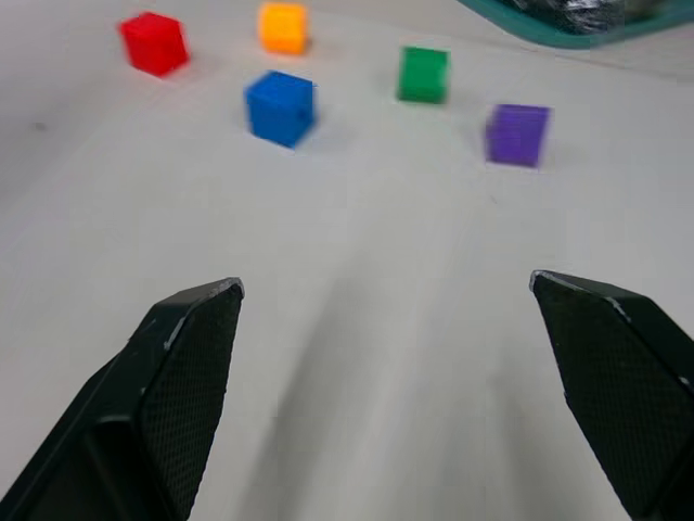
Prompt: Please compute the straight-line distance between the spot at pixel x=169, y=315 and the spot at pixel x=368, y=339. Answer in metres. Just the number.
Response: 0.103

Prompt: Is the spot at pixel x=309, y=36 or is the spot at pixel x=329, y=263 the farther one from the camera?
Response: spot at pixel x=309, y=36

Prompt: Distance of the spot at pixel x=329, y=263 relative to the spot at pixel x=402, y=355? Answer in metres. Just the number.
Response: 0.053

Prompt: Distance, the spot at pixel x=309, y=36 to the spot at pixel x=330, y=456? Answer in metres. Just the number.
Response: 0.330

